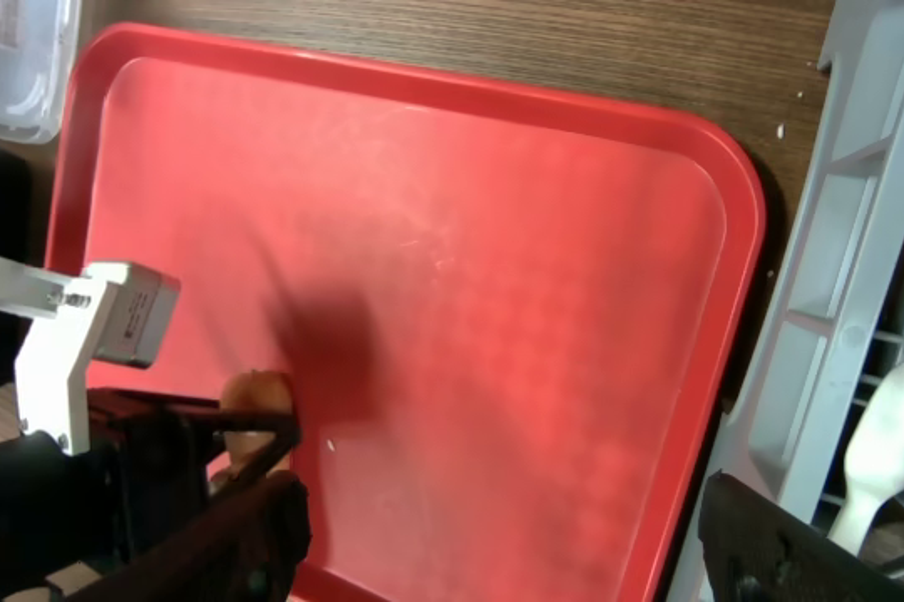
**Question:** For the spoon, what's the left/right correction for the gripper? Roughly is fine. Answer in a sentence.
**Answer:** The lateral move that lines the hand up with the spoon is 13cm right.

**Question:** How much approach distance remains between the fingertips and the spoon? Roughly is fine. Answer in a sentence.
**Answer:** Moving straight along its axis, the tool tip reaches the level of the spoon after 7cm.

